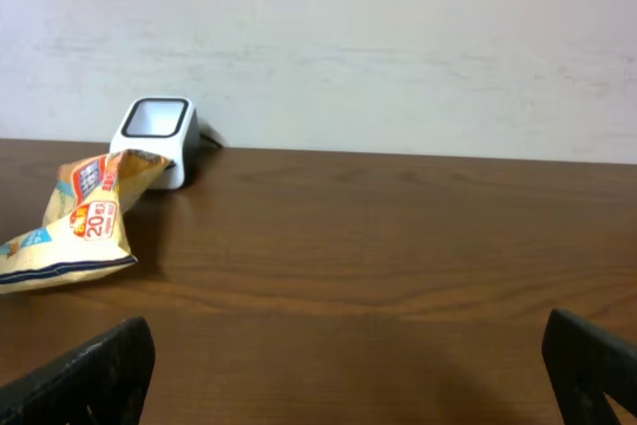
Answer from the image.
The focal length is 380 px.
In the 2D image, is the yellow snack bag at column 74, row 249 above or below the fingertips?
above
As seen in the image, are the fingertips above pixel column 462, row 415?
yes
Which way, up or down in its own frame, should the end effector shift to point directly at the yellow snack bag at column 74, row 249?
down
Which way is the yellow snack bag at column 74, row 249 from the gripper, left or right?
left
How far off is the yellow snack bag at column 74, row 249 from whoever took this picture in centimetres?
30
